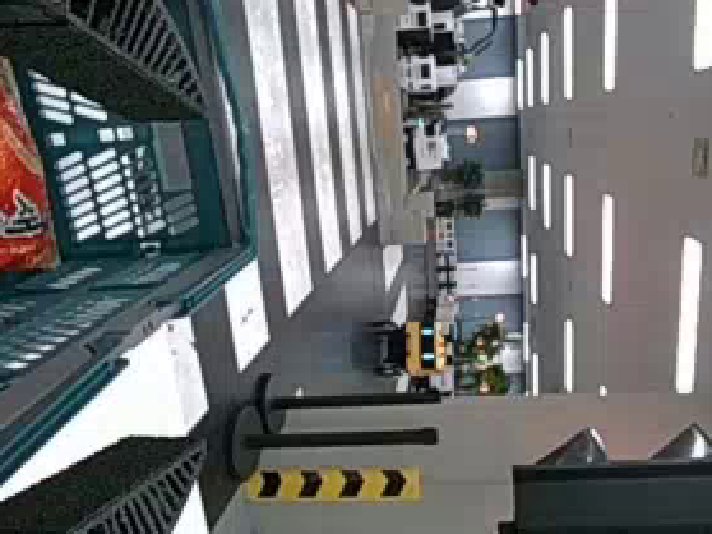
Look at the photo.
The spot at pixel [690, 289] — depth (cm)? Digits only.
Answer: 382.8
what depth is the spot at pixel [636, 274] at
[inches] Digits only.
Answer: 201.0
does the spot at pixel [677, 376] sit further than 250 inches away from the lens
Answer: no
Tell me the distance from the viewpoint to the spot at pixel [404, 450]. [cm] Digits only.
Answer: 266.0
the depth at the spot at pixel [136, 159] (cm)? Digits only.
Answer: 42.6
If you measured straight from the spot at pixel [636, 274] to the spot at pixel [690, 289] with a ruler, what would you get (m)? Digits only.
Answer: 1.308
